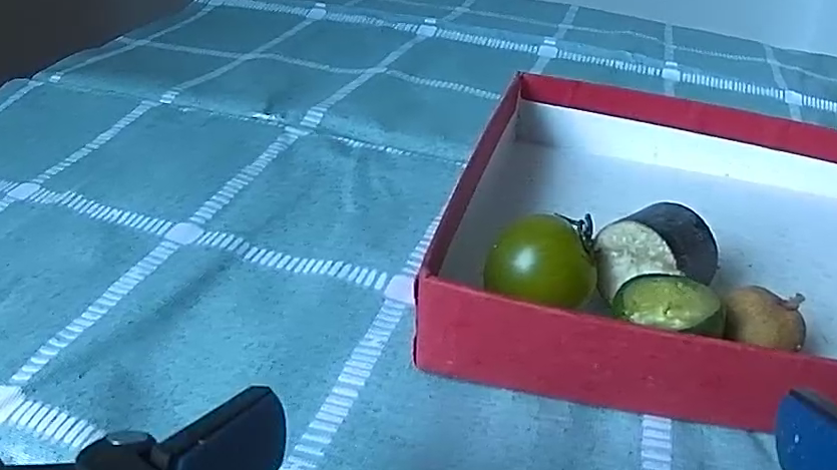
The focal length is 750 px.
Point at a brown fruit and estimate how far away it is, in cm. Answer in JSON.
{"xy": [767, 317], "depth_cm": 21.6}
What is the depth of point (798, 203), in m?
0.34
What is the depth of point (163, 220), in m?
0.26
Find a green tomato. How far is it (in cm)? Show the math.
Position in the image: (541, 260)
Edges: (488, 252), (594, 266)
Apparent size = √((594 − 488)² + (266 − 252)²) = 107 px
Real size ≈ 3.2 cm
Depth = focal length × real size / apparent size = 750 × 3.2 / 107 = 22.4 cm
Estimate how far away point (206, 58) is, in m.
0.43
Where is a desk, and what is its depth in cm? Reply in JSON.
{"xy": [103, 219], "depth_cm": 25.6}
